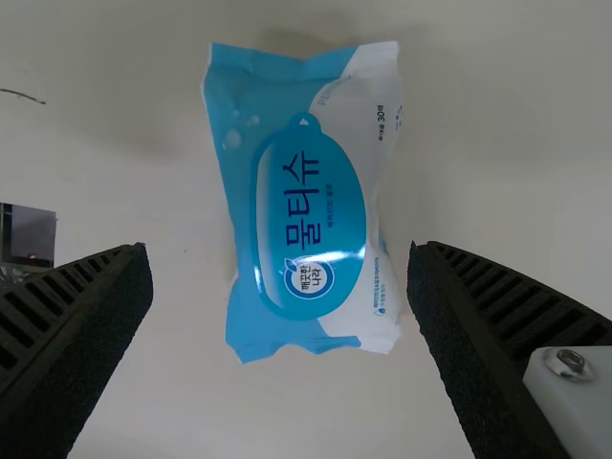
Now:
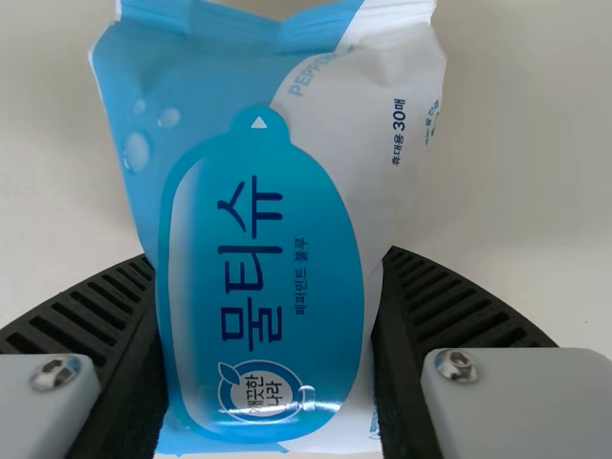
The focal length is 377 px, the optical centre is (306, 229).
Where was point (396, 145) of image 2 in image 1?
[380, 130]
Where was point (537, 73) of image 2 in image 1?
[468, 88]
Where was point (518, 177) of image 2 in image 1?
[463, 157]
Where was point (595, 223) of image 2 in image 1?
[517, 186]
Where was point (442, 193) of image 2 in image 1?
[412, 170]
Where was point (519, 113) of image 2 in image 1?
[459, 114]
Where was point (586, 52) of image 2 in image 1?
[497, 74]
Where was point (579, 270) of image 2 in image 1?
[511, 220]
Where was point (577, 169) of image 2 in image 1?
[501, 150]
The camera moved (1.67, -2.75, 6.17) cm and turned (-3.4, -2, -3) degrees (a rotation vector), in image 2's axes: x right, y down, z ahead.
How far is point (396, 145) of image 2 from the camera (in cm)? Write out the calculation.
In image 1: (380, 130)
Lens distortion: small
Without the rotation = (380, 130) rotated by (3.4, 2, 3) degrees = (401, 109)
Shift in y = 109 - 145 = -36 px
Pixels from centre = 109 - 229 = -120 px
Depth = (focal length * move down - pixels from centre * move ahead) / shift = (377 * (-2.75) - (-120) * 6.17) / (-36) = (-1036.75 - (-740.4)) / (-36) = -296.35 / (-36) = 8.2 cm
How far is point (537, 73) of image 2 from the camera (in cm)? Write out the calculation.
In image 1: (468, 88)
Lens distortion: small
Without the rotation = (468, 88) rotated by (3.4, 2, 3) degrees = (496, 69)
Shift in x = 496 - 537 = -41 px
Pixels from centre = 496 - 306 = 190 px
Depth = (focal length * move right - pixels from centre * move ahead) / shift = (377 * 1.67 - 190 * 6.17) / (-41) = (629.59 - 1172.3) / (-41) = -542.71 / (-41) = 13.2 cm
